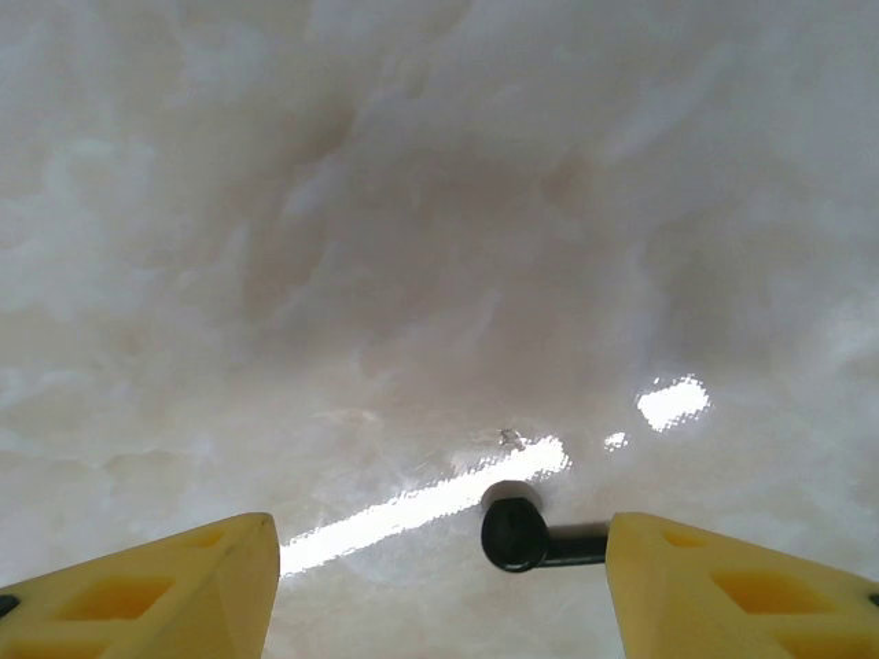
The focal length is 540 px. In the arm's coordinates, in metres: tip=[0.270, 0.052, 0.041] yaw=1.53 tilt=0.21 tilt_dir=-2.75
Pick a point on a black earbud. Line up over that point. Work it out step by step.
Black earbud: at (519, 542)
Where the gripper would land: (455, 448)
Error right in the picture: about 0.015 m
Error up in the picture: about -0.018 m
Picture right, in the arm's axes = (cos(yaw), sin(yaw)) = (cos(1.53), sin(1.53)) = (0.041, 0.999)
Picture up, in the arm's axes = (-sin(yaw), cos(yaw)) = (-0.999, 0.041)
Move = error right * picture right + error up * picture up = 0.015 * (0.041, 0.999) + (-0.018) * (-0.999, 0.041) = (0.019, 0.014) m
New position = tip + move = (0.270, 0.052) + (0.019, 0.014) = (0.289, 0.066) m
Length of the move = sqrt(0.019^2 + 0.014^2) = 0.024 m
Lined up to begin with (within 0.02 m)? 0.024 >= 0.02, so no
